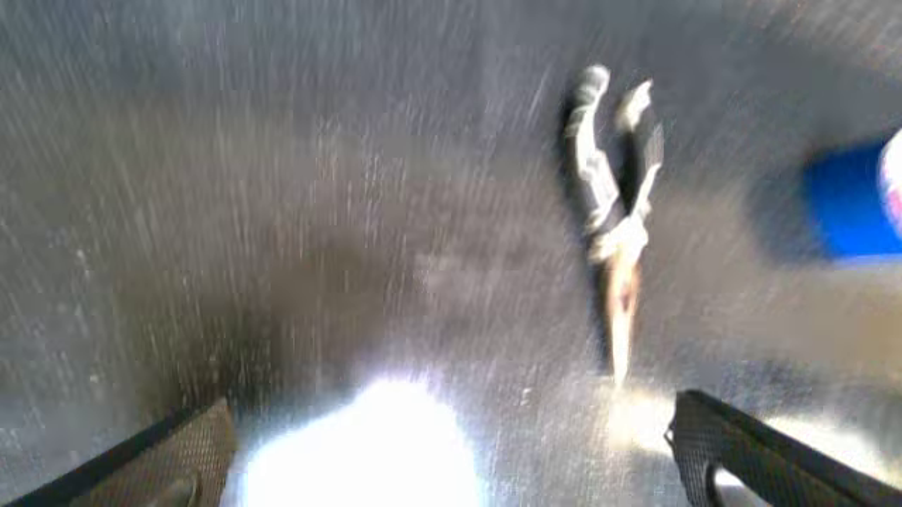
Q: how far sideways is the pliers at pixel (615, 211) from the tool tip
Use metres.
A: Right by 0.087 metres
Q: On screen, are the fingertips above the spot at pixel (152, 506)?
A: Yes
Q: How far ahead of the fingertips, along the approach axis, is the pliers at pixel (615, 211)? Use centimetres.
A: Around 17.8 centimetres
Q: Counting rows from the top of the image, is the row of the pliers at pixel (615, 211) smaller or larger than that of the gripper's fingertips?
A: Smaller
